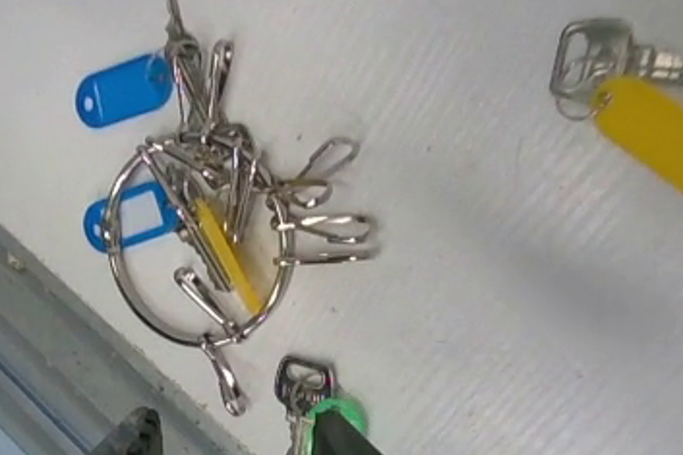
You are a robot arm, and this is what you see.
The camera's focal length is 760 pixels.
1. Which direction of camera yaw, left or right, would take the blue oblong plastic tag @ (128, 90) farther from the middle of the image?
right
2. Pulling the blue oblong plastic tag @ (128, 90) to centre it in the picture: is the leading edge its right or left side?
right
